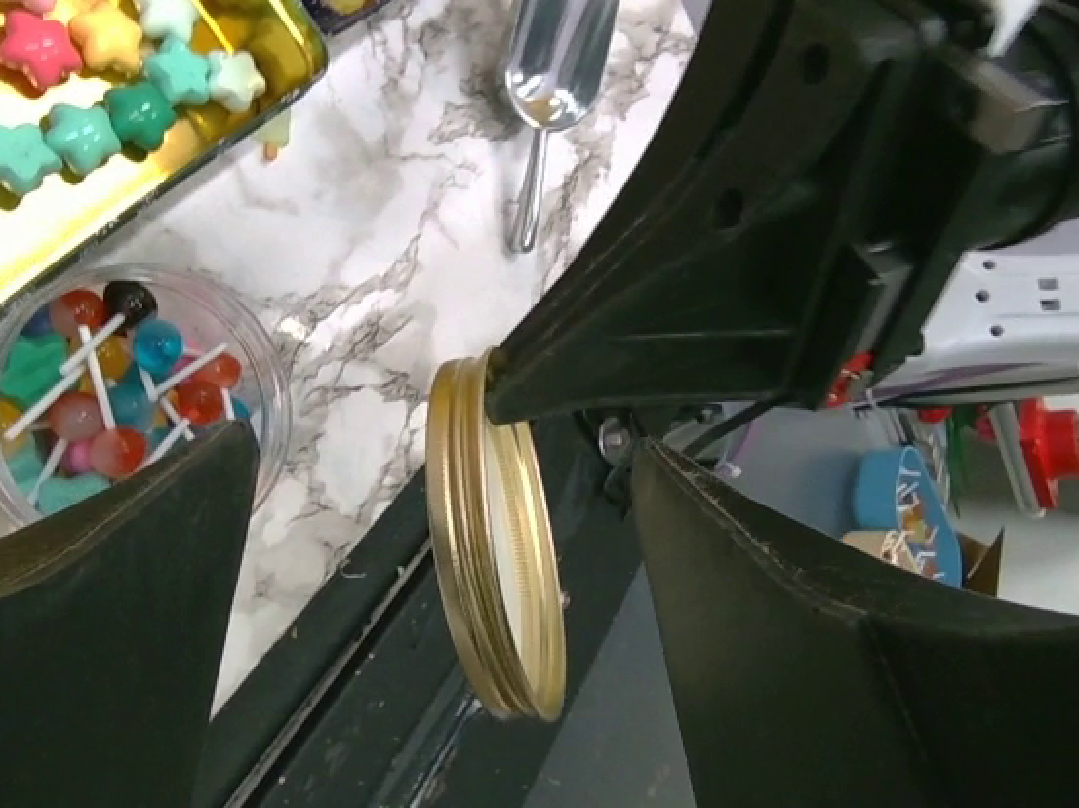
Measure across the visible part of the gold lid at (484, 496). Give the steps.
Physical span ≈ 8.3 cm
Edge pixels: (462, 362), (521, 714)
Span in pixels = √((521 - 462)² + (714 - 362)²) = 357 px
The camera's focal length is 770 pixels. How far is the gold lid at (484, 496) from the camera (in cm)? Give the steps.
Distance = focal length × physical span / span in pixels = 770 × 8.3 / 357 = 17.9 cm
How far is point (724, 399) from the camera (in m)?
0.205
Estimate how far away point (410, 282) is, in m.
0.359
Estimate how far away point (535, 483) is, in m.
0.211
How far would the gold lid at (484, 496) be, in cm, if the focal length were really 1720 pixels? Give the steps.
Distance = focal length × physical span / span in pixels = 1720 × 8.3 / 357 = 40.0 cm
